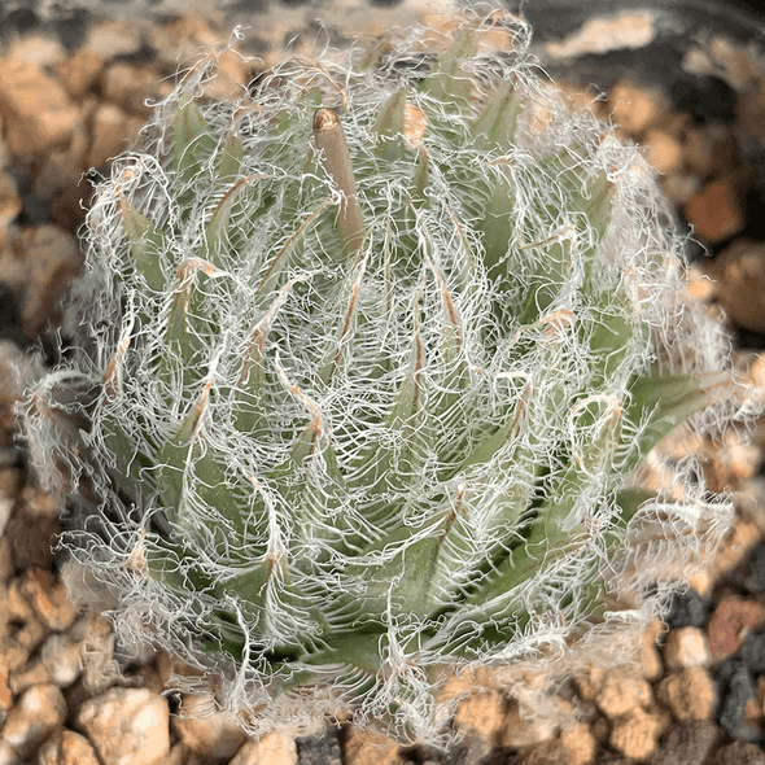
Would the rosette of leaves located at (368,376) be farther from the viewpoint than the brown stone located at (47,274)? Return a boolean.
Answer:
false
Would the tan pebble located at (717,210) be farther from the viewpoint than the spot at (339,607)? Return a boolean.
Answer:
true
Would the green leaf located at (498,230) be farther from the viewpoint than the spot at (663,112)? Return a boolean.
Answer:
false
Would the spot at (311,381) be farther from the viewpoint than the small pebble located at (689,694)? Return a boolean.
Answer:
false
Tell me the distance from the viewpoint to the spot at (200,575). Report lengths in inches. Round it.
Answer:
Roughly 4 inches.
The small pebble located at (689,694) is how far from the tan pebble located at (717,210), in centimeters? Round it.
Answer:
roughly 4 centimeters
